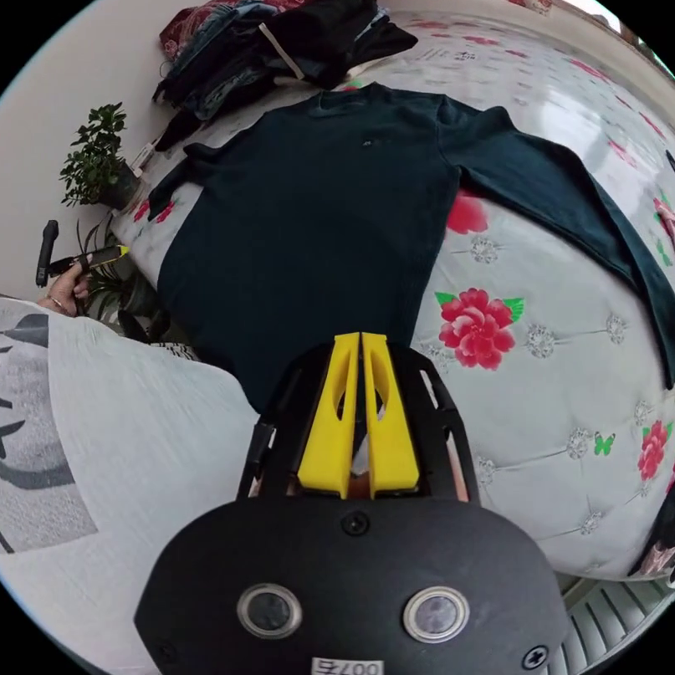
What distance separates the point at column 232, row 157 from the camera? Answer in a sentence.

The distance between the camera and the point at column 232, row 157 comes out to 14.0 inches.

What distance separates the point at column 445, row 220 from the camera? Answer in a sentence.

The distance between the camera and the point at column 445, row 220 comes out to 8.2 inches.

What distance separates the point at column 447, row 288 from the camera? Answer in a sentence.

The distance between the camera and the point at column 447, row 288 comes out to 7.9 inches.

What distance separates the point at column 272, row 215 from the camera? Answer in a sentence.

The distance between the camera and the point at column 272, row 215 comes out to 11.0 inches.

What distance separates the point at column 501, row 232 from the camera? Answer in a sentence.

The distance between the camera and the point at column 501, row 232 comes out to 7.5 inches.

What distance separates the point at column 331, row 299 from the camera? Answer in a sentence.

The distance between the camera and the point at column 331, row 299 comes out to 9.1 inches.

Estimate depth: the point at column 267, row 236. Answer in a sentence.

The point at column 267, row 236 is at a depth of 10.8 inches.

